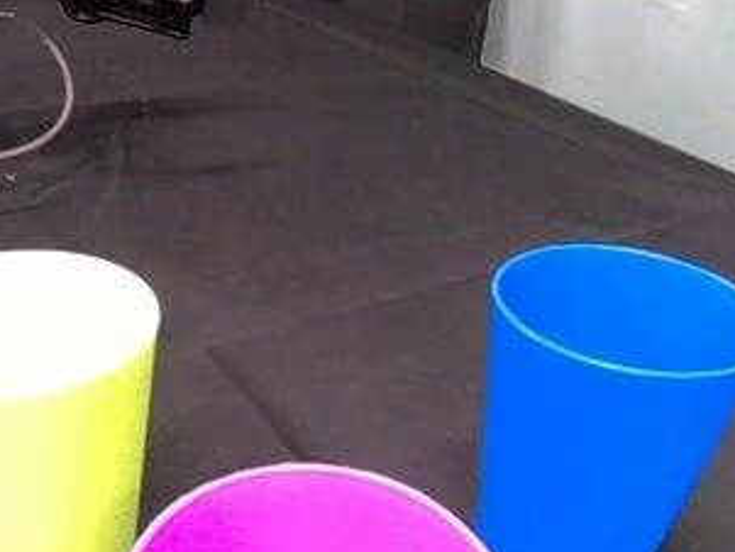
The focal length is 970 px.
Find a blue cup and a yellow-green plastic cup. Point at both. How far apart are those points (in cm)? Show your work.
Blue cup: at (626, 394), depth ≈ 20.2 cm
Yellow-green plastic cup: at (13, 357), depth ≈ 24.0 cm
Gap in the image plane ≈ 13.8 cm
Depth gap = 24.0 − 20.2 = 3.8 cm
Straight-line distance = √(gap in the image plane² + depth gap²) = √(13.8² + 3.8²) = 14.3 cm
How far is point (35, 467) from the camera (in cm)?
19.7
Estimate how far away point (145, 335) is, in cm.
20.5
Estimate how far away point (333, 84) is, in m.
0.63
